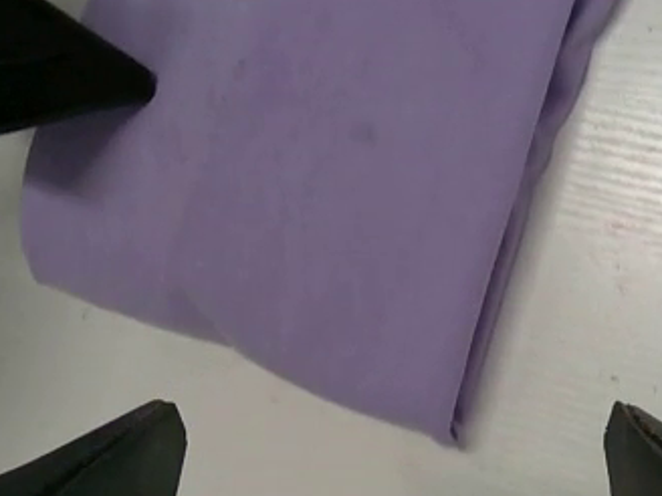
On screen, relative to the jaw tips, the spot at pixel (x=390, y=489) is lower.
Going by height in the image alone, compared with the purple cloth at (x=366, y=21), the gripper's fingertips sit lower.
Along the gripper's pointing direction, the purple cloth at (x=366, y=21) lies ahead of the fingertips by 20 centimeters.
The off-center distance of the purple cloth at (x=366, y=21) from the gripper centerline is 2 centimeters to the left.
